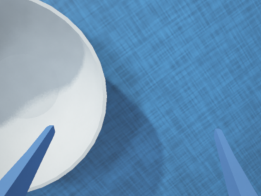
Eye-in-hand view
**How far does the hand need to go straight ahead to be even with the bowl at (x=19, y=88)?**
0.112 metres.

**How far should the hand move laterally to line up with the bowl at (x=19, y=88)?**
0.129 metres to the left.

